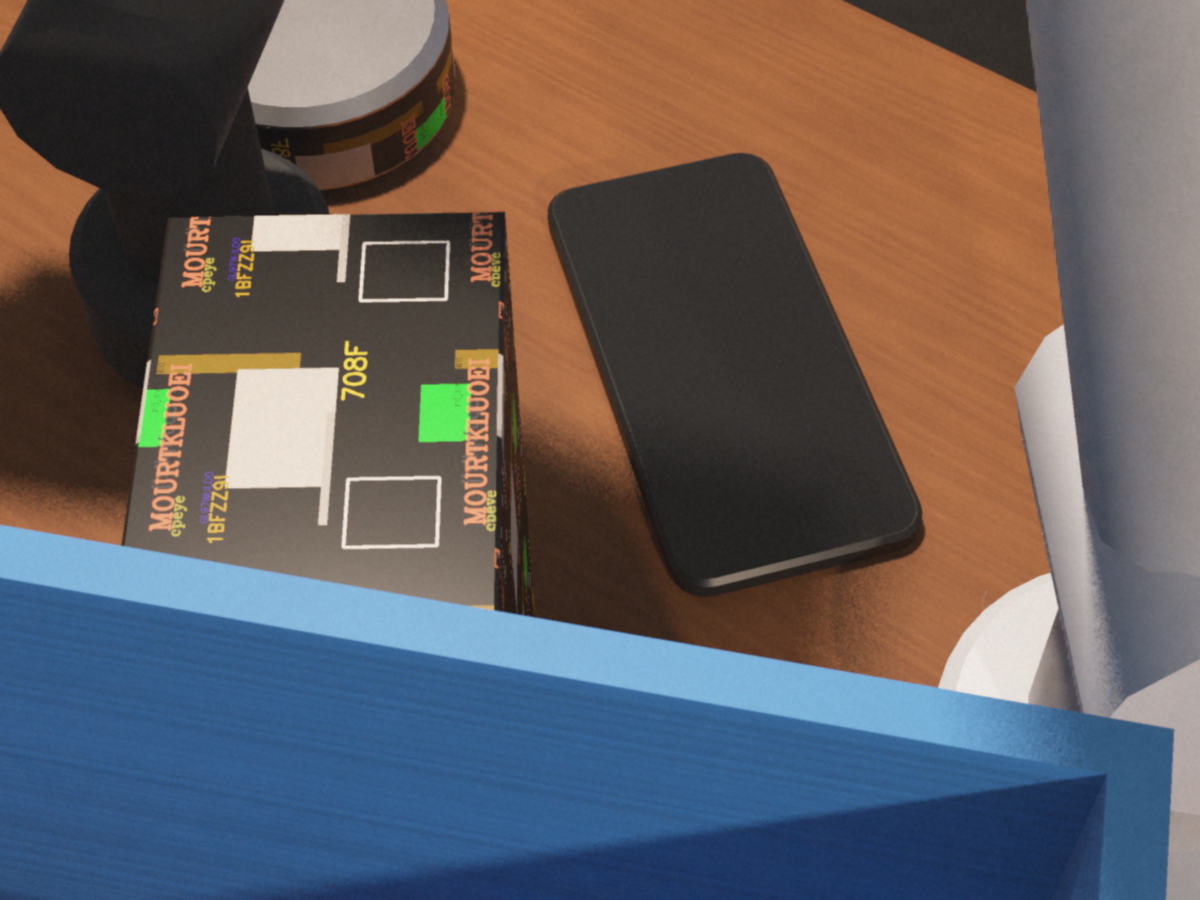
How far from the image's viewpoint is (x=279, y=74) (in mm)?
589

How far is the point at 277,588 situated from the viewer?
0.273 m

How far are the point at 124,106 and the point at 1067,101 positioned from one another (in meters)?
0.266

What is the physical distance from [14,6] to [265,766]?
0.422 m

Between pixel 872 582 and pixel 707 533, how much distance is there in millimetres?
45

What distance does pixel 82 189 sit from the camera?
2.006 ft

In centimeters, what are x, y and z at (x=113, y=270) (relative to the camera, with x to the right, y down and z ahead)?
(-13.2, -4.9, 54.7)

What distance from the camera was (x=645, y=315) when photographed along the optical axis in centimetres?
57.0

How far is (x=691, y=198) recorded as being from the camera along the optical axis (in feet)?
1.954

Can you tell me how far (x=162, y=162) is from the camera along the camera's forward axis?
1.601ft

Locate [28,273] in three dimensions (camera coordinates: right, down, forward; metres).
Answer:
(-0.168, -0.052, 0.593)

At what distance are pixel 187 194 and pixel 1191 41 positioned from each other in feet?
1.051

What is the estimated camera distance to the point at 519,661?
0.874 feet

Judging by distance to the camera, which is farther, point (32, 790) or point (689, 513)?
point (689, 513)

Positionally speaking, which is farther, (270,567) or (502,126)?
(502,126)

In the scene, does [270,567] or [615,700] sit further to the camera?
[270,567]

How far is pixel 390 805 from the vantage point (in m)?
0.311
